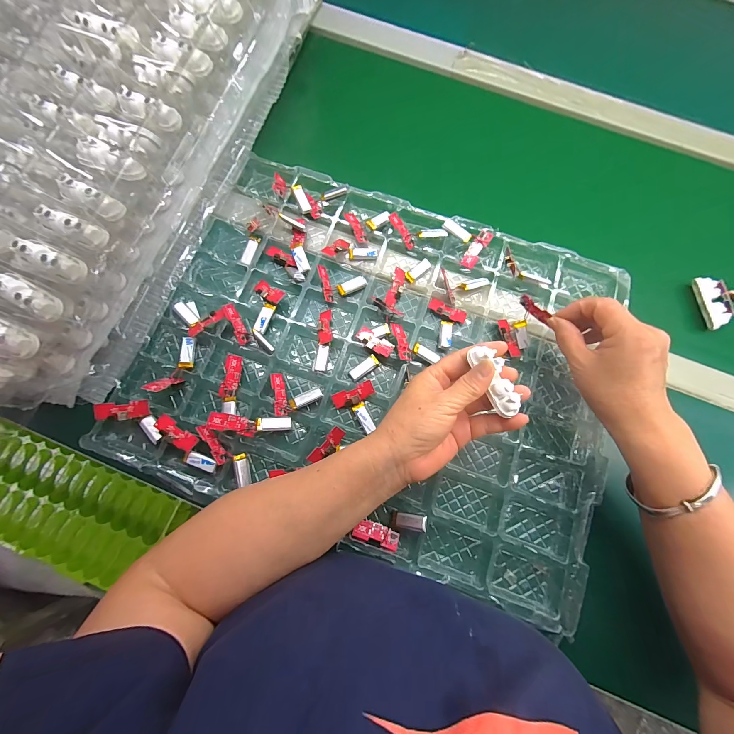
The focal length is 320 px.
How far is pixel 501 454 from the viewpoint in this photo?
0.33 meters

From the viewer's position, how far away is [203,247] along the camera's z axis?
14.40 inches

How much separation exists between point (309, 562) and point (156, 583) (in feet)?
0.36

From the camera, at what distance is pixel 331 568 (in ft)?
0.87

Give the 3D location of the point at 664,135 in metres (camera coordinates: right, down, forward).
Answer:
(0.413, -0.322, 0.448)

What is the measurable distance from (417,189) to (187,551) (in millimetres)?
696

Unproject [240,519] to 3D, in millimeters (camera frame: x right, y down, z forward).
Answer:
(-97, 118, 247)

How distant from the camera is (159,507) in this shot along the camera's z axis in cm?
57.5

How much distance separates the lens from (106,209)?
0.891ft

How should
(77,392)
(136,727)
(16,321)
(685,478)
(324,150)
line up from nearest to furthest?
(136,727), (685,478), (16,321), (77,392), (324,150)

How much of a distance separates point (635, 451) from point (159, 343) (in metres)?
0.45

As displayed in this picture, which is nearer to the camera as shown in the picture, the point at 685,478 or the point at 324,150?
the point at 685,478

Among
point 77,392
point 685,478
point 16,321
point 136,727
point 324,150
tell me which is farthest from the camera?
point 324,150

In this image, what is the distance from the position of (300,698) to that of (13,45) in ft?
1.99

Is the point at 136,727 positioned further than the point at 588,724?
No

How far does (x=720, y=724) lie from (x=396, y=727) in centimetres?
24.6

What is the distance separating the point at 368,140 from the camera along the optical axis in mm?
577

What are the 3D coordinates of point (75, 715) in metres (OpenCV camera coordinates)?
(-0.133, 0.159, 0.147)

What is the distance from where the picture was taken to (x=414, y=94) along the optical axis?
52.7cm

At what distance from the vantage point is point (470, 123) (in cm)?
56.5

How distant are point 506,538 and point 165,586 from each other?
0.29 m

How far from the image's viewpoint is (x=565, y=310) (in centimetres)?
29.9
